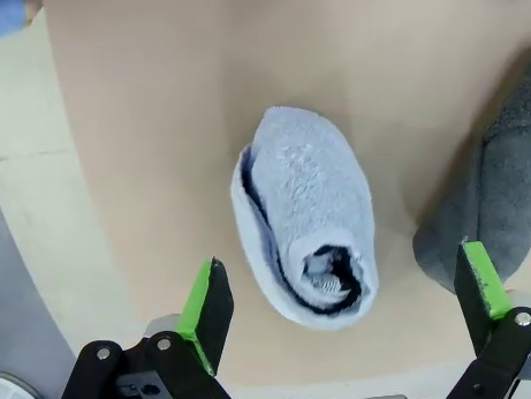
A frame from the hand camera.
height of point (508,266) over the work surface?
It's 3.1 inches up.
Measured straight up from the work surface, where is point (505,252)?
It's 3.1 inches up.
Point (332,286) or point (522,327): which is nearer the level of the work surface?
It's point (332,286).
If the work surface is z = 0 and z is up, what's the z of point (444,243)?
Its height is 2.2 inches.
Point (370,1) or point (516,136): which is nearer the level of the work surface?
Point (370,1) is lower.
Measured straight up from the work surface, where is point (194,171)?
It's 0.0 inches up.
